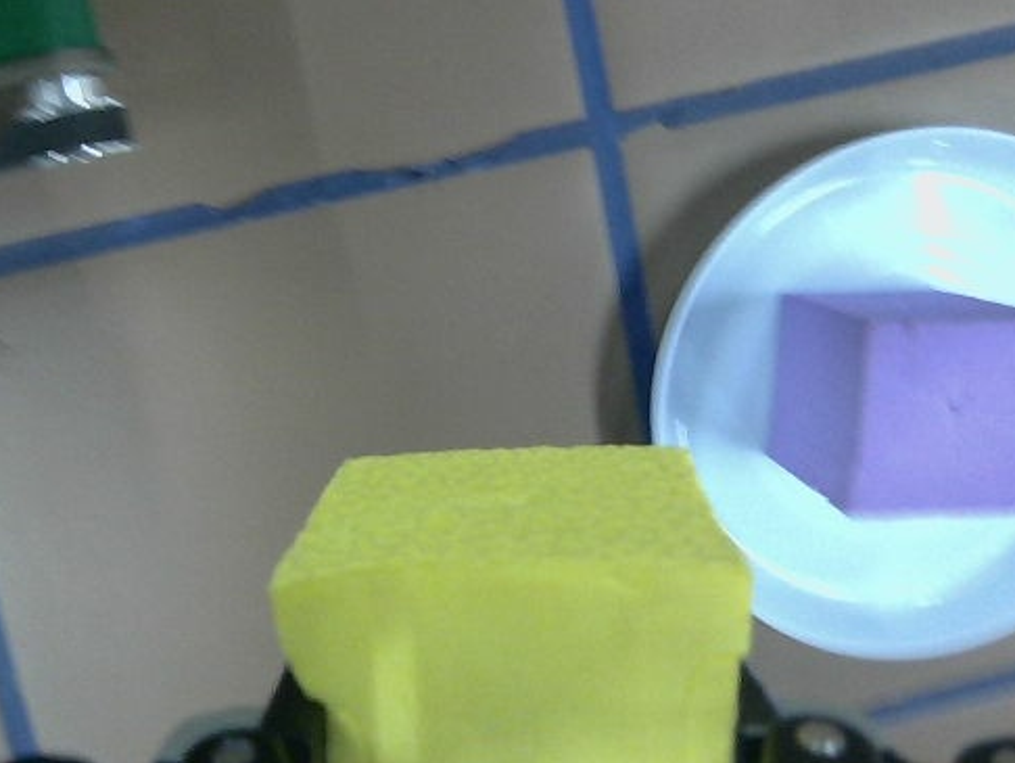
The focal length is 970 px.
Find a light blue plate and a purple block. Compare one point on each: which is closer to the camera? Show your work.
Light blue plate: pixel (945, 207), depth ≈ 33.6 cm
Purple block: pixel (913, 396), depth ≈ 28.1 cm
Comparison: 28.1 < 33.6
Answer: purple block
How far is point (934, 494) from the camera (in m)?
0.286
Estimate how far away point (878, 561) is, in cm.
35.2
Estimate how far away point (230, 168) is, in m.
0.325
